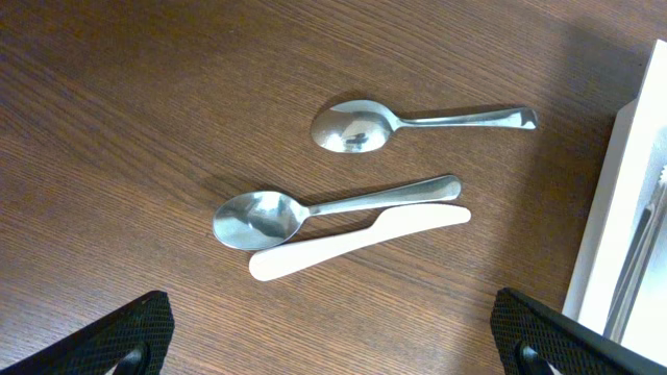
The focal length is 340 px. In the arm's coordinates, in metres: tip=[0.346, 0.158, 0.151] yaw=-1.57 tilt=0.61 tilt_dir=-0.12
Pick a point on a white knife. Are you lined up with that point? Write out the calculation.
White knife: at (276, 261)
Going straight down, the gripper lands at: (316, 265)
Error right in the picture ~ -0.029 m
Error up in the picture ~ 0.003 m
Picture right, in the arm's axes = (cos(yaw), sin(yaw)) = (cos(-1.57), sin(-1.57)) = (0.001, -1.000)
Picture up, in the arm's axes = (-sin(yaw), cos(yaw)) = (1.000, 0.001)
Move = error right * picture right + error up * picture up = -0.029 * (0.001, -1.000) + 0.003 * (1.000, 0.001) = (0.003, 0.029) m
Target = tip + move = (0.346, 0.158) + (0.003, 0.029) = (0.349, 0.187) m
Distance to move = sqrt(0.003**2 + 0.029**2) = 0.029 m
Lined up (within 0.02 m)? 0.029 >= 0.02, so no
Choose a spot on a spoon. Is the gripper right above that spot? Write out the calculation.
Spoon: at (355, 126)
Going straight down, the gripper lands at: (316, 265)
Error right in the picture ~ 0.029 m
Error up in the picture ~ 0.107 m
Picture right, in the arm's axes = (cos(yaw), sin(yaw)) = (cos(-1.57), sin(-1.57)) = (0.001, -1.000)
Picture up, in the arm's axes = (-sin(yaw), cos(yaw)) = (1.000, 0.001)
Move = error right * picture right + error up * picture up = 0.029 * (0.001, -1.000) + 0.107 * (1.000, 0.001) = (0.107, -0.029) m
Target = tip + move = (0.346, 0.158) + (0.107, -0.029) = (0.453, 0.129) m
Distance to move = sqrt(0.107**2 + (-0.029)**2) = 0.111 m
Lined up (within 0.02 m)? 0.111 >= 0.02, so no
